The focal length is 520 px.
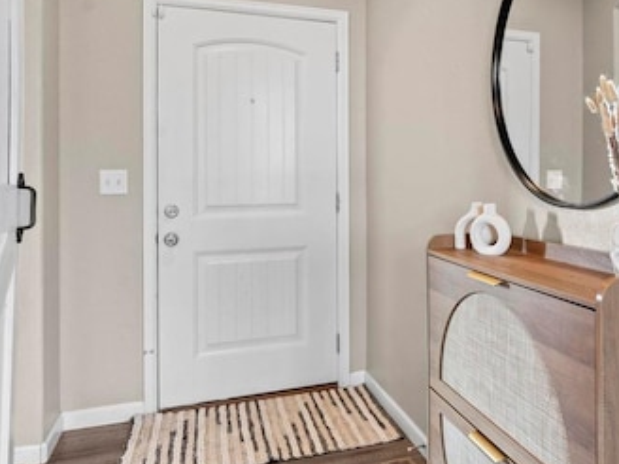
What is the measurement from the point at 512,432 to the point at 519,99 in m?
0.94

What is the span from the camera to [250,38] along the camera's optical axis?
2.78 m

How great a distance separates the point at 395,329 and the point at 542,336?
1592 millimetres

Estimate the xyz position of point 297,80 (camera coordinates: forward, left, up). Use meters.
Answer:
(2.85, 0.04, 0.83)

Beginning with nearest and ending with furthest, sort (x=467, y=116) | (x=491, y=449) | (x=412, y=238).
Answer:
(x=491, y=449)
(x=467, y=116)
(x=412, y=238)

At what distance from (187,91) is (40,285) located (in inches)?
42.7

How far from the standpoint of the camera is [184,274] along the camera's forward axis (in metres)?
2.84

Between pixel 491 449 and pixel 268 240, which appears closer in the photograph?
pixel 491 449

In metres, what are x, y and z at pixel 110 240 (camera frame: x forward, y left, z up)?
(2.78, 0.91, -0.03)

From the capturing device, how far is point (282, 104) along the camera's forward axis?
112 inches

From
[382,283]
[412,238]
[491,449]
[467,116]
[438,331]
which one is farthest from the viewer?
[382,283]

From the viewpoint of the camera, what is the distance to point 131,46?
8.90ft

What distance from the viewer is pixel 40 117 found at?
2420 millimetres

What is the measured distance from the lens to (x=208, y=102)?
110 inches

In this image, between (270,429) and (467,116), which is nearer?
(467,116)

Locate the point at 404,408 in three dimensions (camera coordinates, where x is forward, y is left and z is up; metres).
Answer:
(2.46, -0.46, -0.82)

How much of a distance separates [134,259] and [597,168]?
2256 mm

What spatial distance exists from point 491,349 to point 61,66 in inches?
93.2

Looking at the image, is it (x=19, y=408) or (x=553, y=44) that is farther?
(x=19, y=408)

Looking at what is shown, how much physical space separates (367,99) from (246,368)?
160 centimetres

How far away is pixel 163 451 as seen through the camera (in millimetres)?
2480

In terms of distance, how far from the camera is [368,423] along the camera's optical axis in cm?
256

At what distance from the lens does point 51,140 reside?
2.57 metres
